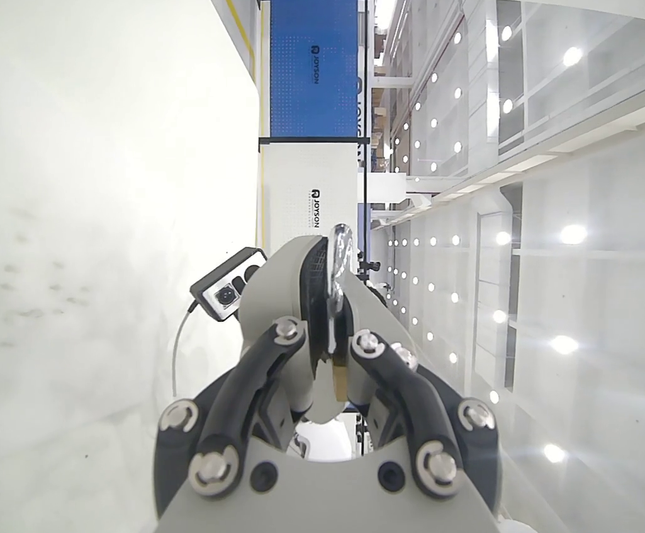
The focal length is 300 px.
Q1. What depth would a depth sensor at the camera report for the surface at (450, 176), in centimeters? Just the number.
A1. 528

Q2. I need the actual distance from the surface at (450, 176) to the surface at (489, 459), not the on-screen one. I need it in centimeters. Just the number.
A2. 592

Q3. I'm wondering how far the surface at (447, 235) is from the surface at (579, 54). I need it in centimeters. Just the number.
A3. 318

Q4. Depth reading at the surface at (447, 235), in centimeters? Just the number.
A4. 565

